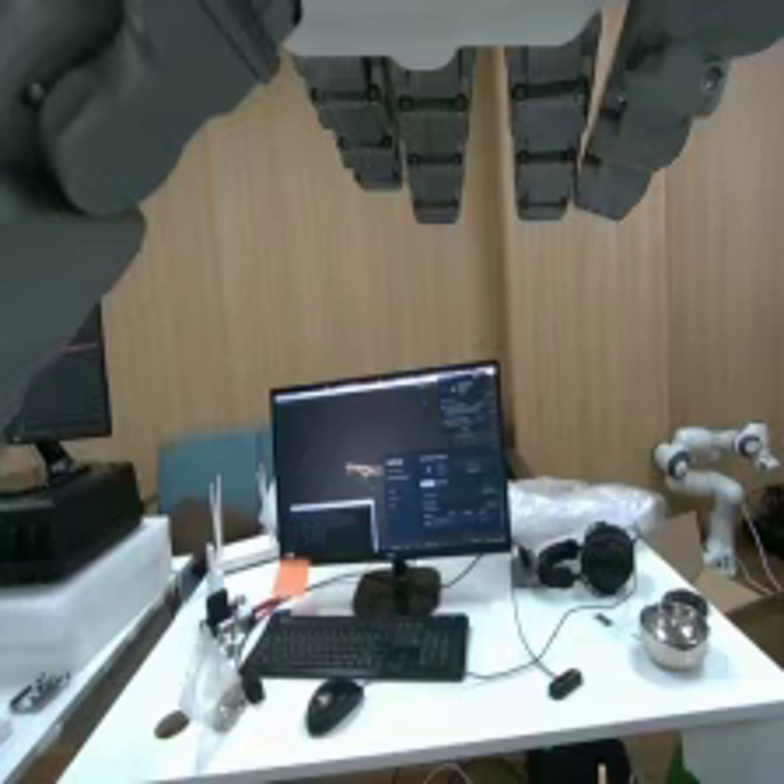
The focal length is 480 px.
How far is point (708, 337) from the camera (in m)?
2.83
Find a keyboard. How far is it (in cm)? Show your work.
Position in the image: (358, 645)
Edge pixels: (253, 647), (467, 647)
Span in pixels = 467 - 253 = 214 px
Actual span ≈ 44.5 cm
Distance = focal length * actual span / span in pixels = 480 * 44.5 / 214 = 99.8 cm
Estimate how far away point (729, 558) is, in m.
2.50
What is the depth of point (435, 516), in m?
1.10
